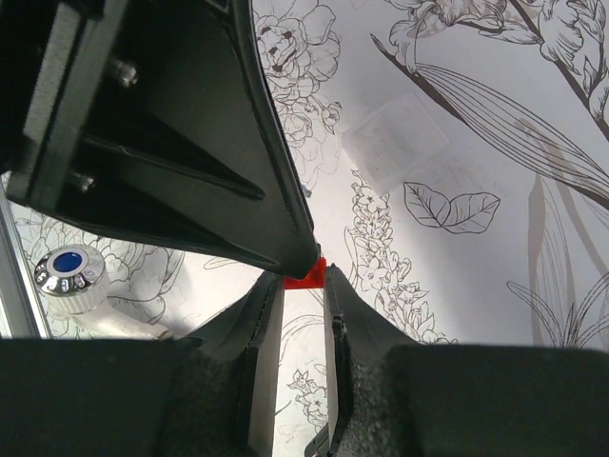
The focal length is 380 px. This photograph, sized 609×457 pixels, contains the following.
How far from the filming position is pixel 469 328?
9.72 inches

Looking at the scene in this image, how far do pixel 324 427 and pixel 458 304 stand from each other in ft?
0.404

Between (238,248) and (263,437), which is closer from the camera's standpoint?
(263,437)

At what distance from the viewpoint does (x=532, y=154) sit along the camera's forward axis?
255 millimetres

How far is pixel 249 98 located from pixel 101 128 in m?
0.036

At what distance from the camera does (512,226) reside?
0.251m

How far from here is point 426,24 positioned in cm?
27.9

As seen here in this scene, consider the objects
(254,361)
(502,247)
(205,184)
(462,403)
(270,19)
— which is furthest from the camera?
(270,19)

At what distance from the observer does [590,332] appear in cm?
23.5

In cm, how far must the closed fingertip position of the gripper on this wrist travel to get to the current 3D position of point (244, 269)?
13.4

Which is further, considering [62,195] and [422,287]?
[422,287]

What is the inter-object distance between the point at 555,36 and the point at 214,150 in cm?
28.2

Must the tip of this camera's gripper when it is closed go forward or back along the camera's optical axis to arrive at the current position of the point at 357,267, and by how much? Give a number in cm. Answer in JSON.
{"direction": "forward", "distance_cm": 11.5}

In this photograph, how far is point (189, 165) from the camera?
0.102 m

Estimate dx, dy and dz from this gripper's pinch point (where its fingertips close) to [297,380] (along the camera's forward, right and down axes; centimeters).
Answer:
(11.1, -0.1, 8.6)

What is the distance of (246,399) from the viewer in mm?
61

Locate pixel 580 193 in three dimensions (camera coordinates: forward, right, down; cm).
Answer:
(24.7, 18.2, -2.5)

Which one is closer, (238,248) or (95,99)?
(95,99)

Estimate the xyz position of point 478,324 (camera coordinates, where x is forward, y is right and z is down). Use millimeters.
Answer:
(246, 113, 62)

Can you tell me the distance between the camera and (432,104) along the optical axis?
270 mm

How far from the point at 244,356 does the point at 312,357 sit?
20.8cm

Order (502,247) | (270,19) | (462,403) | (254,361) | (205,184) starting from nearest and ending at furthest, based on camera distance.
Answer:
1. (462,403)
2. (254,361)
3. (205,184)
4. (502,247)
5. (270,19)

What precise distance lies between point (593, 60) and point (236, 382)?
1.059 feet

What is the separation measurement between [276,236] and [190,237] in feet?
0.088

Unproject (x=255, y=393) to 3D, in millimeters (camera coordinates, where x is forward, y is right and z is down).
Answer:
(69, -10, 30)

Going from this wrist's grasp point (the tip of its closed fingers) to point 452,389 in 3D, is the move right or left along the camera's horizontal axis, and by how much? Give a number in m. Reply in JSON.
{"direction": "right", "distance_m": 0.018}

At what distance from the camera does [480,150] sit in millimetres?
261
